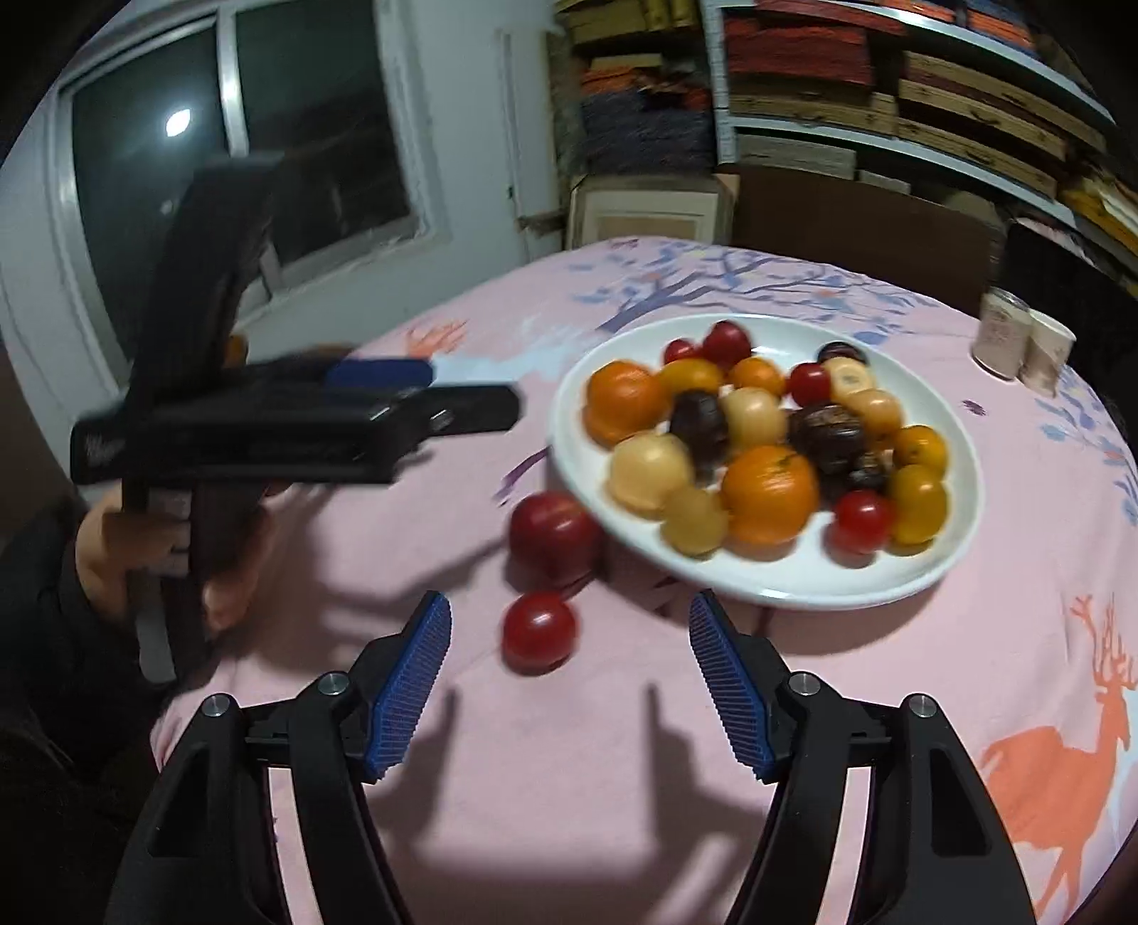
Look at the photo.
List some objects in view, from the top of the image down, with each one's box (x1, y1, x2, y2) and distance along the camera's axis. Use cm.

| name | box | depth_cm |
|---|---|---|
| white plate | [551, 314, 984, 610] | 17.0 |
| small red tomato | [701, 321, 753, 373] | 27.1 |
| small red tomato | [664, 339, 701, 365] | 27.8 |
| dark brown fruit | [817, 341, 868, 366] | 26.2 |
| orange fruit | [728, 356, 786, 398] | 24.4 |
| pale yellow round fruit | [822, 356, 877, 406] | 22.9 |
| orange fruit | [657, 358, 724, 398] | 24.8 |
| orange fruit | [583, 361, 669, 448] | 22.6 |
| small red tomato | [787, 363, 831, 408] | 22.3 |
| pale yellow round fruit | [720, 387, 787, 452] | 20.9 |
| dark brown fruit | [669, 390, 730, 481] | 20.4 |
| dark brown fruit | [788, 403, 866, 475] | 17.8 |
| orange fruit | [893, 425, 949, 477] | 17.4 |
| pale yellow round fruit | [606, 433, 695, 519] | 19.5 |
| orange fruit | [720, 445, 820, 545] | 16.8 |
| small red tomato | [831, 490, 895, 554] | 16.0 |
| red apple | [509, 491, 604, 587] | 17.3 |
| small red tomato | [501, 592, 579, 673] | 15.4 |

